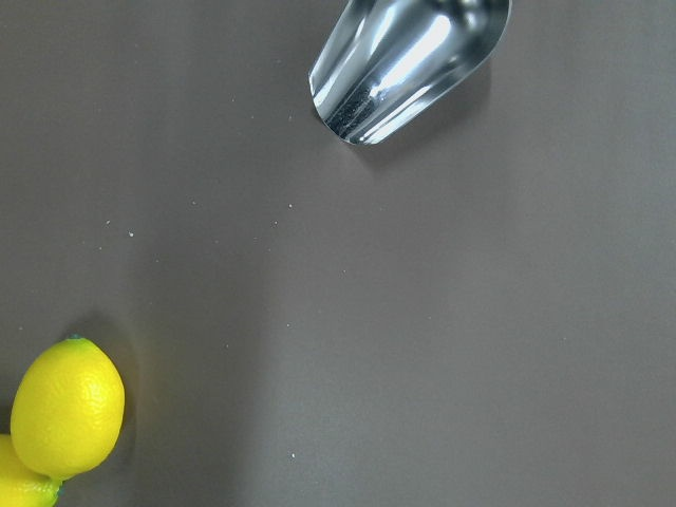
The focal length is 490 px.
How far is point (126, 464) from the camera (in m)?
0.358
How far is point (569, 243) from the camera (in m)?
0.351
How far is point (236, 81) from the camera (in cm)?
35.7
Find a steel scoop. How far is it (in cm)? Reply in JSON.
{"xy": [393, 55], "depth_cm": 33.1}
